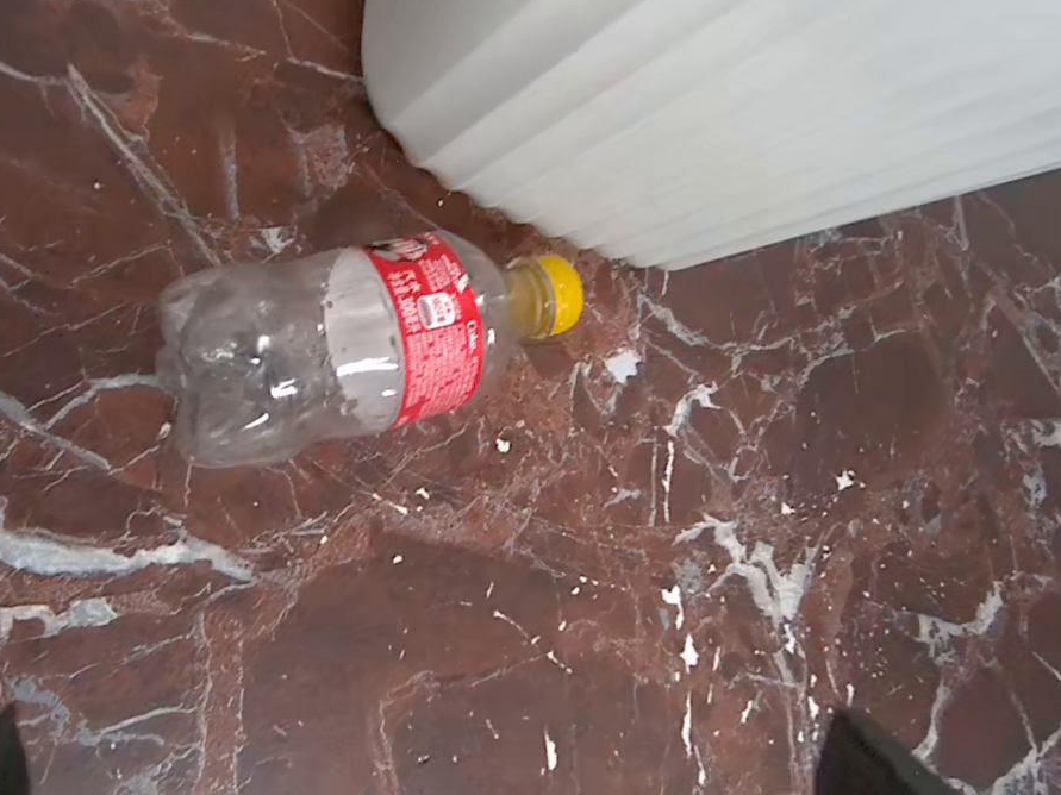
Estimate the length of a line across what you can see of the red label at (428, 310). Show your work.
Physical size ~ 5.6 cm
Opposite edges: (416, 238), (446, 411)
Apparent size = sqrt((446 - 416)**2 + (411 - 238)**2) = 176 px
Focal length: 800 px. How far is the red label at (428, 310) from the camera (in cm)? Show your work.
Depth = focal length * physical size / apparent size = 800 * 5.6 / 176 = 25.5 cm
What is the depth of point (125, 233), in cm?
28.3
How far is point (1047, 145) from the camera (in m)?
0.221
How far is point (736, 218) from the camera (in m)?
0.296
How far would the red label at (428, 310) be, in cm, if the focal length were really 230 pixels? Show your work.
Depth = focal length * physical size / apparent size = 230 * 5.6 / 176 = 7.3 cm
